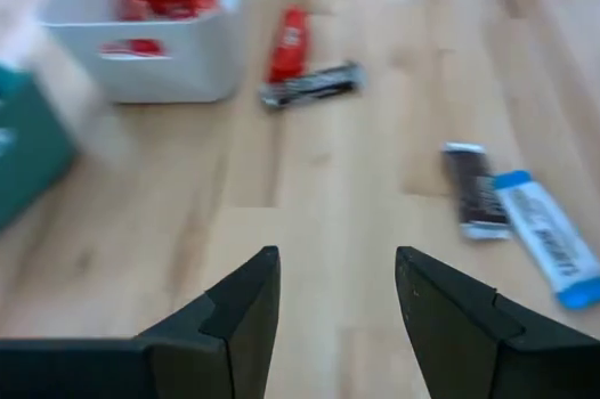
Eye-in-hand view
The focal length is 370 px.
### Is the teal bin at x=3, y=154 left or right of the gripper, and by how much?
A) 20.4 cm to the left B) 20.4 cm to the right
A

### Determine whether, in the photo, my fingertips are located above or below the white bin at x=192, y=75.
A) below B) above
A

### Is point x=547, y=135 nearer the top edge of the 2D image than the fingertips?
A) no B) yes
B

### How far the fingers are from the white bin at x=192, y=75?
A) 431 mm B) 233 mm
B

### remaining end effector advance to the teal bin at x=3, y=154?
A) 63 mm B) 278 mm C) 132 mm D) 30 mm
C

